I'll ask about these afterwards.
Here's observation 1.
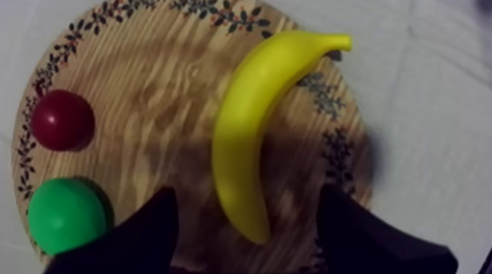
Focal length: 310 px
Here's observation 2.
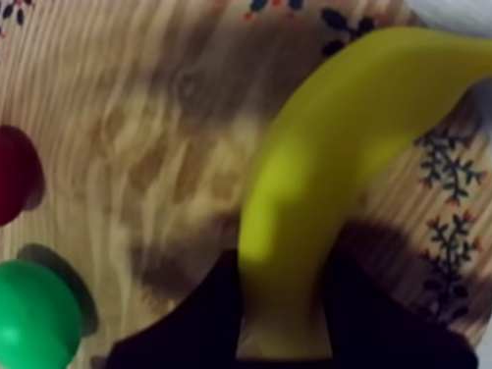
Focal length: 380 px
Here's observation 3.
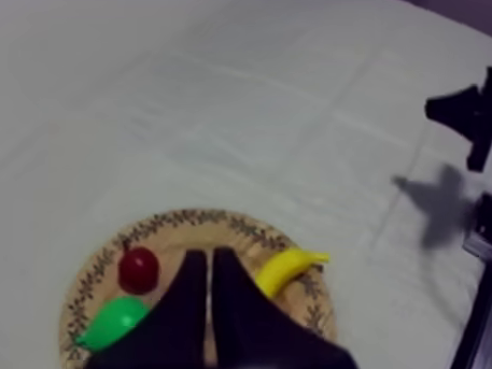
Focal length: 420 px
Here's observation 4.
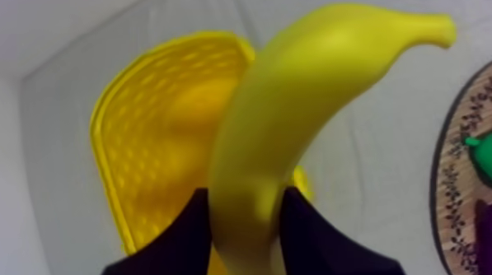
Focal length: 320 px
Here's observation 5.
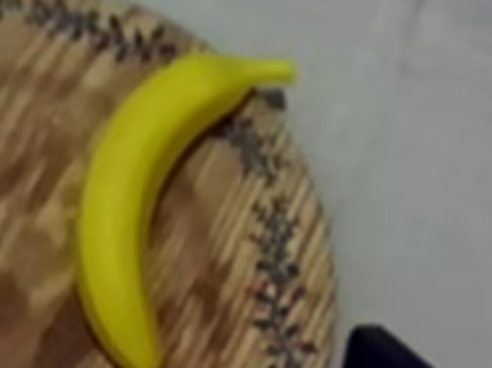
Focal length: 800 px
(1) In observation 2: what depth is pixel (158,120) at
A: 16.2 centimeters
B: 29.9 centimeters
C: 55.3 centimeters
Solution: A
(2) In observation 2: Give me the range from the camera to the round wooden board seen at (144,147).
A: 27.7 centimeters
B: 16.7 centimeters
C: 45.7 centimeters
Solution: B
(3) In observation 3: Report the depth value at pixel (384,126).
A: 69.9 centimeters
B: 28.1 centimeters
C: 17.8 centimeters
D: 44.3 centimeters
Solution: A
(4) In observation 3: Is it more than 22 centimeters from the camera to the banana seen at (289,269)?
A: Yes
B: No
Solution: A
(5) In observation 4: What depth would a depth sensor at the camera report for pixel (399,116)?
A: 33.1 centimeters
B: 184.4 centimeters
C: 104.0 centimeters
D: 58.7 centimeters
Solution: A
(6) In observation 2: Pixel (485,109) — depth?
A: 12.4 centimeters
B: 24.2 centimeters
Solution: A
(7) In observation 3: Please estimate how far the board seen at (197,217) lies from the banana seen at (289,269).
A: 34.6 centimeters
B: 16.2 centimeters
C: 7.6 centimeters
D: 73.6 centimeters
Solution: B
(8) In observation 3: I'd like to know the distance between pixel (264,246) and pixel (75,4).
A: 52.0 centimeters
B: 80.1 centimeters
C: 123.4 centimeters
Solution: A
